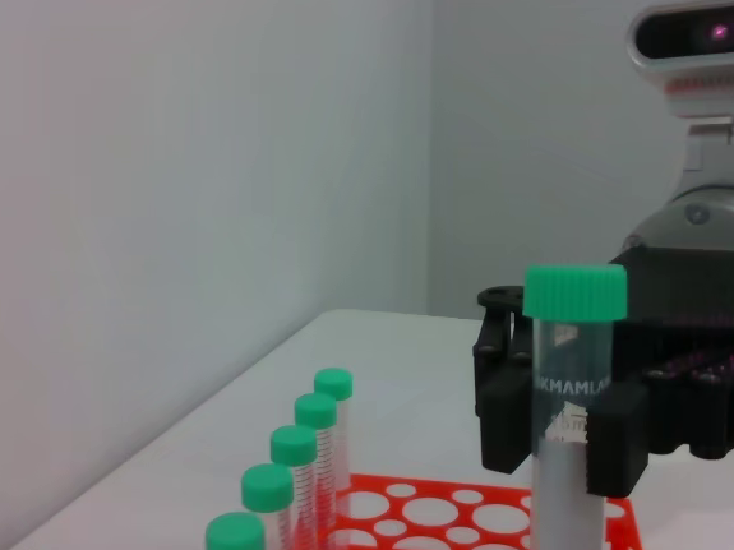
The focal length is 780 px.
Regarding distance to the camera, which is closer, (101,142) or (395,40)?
(101,142)

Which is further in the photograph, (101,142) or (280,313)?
(280,313)

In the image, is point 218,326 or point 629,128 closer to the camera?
point 218,326

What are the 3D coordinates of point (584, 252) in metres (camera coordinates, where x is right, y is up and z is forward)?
(0.331, 0.035, 1.189)

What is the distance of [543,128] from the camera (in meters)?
1.157

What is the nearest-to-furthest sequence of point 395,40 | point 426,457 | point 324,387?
point 324,387, point 426,457, point 395,40

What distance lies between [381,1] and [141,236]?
521mm

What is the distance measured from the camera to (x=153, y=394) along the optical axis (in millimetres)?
634

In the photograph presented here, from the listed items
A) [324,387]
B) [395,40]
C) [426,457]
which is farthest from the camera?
[395,40]

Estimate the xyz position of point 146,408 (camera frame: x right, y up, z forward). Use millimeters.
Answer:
(-177, -108, 625)

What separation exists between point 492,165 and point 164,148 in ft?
2.271

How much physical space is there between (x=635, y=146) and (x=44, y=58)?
0.861 m

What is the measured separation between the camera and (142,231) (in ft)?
1.952

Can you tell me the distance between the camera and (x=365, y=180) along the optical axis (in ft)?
3.262

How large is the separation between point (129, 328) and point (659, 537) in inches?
15.81

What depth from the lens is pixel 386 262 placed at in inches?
43.18

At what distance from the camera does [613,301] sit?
0.642ft

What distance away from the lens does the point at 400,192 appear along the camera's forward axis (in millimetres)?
1116

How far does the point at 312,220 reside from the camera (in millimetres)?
862

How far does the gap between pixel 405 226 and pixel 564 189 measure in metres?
0.247

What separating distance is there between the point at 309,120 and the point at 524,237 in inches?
19.82

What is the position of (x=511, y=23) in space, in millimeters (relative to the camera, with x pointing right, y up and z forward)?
(209, 365, 1136)

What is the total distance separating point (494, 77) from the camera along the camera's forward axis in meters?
1.163
